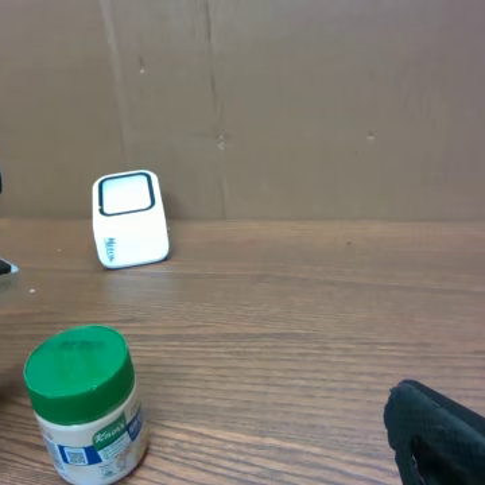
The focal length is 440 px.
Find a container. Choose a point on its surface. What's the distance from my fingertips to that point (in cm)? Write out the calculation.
Where the fingertips would meet: pixel (178, 400), depth ~ 9.5 cm
Container: pixel (80, 372), depth ~ 26.1 cm
Ahead = object depth - fingertip depth = 26.1 - 9.5 = 16.6 cm
Right of the fingertips ~ -5.9 cm
Down from the fingertips ~ 4.4 cm
Straight-line distance = sqrt(ahead**2 + right**2 + down**2) = sqrt(16.6**2 + (-5.9)**2 + 4.4**2) = 18.2 cm
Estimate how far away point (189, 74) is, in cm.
58.2
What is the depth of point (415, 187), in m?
0.55
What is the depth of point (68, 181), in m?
0.72
